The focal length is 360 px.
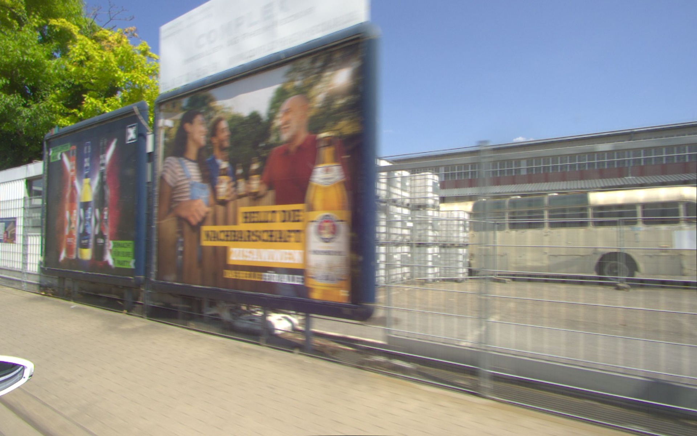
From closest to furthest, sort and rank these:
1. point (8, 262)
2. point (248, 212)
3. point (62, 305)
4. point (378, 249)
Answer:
point (378, 249) < point (248, 212) < point (62, 305) < point (8, 262)

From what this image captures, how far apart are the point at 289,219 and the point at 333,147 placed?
91 cm

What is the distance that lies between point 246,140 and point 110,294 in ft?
16.4

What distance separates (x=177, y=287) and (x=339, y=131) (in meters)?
3.10

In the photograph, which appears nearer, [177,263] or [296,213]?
[296,213]

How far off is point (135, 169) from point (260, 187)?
9.03 feet

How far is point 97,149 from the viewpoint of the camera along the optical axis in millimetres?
6457

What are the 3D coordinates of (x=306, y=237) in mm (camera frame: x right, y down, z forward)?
(-454, 131, 3856)

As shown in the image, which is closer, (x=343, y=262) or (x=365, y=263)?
(x=365, y=263)

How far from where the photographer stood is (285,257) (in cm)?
404

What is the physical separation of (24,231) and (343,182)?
1072cm

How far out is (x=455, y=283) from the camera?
11.4 metres

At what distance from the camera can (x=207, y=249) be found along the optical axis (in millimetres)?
4697

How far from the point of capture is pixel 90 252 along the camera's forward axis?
6.41 metres

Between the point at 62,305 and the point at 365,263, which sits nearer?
the point at 365,263

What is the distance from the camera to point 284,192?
13.2ft

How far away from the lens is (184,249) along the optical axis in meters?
4.97

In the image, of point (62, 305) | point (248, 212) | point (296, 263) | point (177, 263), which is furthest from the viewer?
point (62, 305)

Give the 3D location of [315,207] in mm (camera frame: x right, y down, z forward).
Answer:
(-356, -177, 3794)

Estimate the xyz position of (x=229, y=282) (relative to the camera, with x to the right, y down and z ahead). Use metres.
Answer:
(-1.48, 0.68, 4.43)

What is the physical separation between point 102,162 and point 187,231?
2.77 metres

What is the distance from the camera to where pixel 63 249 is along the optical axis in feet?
23.0

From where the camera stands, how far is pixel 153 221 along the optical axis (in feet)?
17.5
